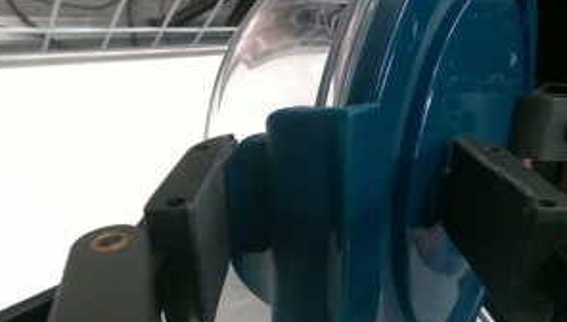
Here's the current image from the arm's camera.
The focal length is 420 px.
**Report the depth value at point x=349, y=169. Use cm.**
Around 8.0 centimetres.

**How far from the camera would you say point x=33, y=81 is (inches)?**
Around 14.9 inches.

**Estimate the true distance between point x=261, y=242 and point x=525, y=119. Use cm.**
Around 11.8 centimetres.

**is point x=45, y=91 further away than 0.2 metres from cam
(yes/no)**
Yes.

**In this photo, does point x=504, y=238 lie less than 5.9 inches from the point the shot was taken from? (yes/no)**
Yes.

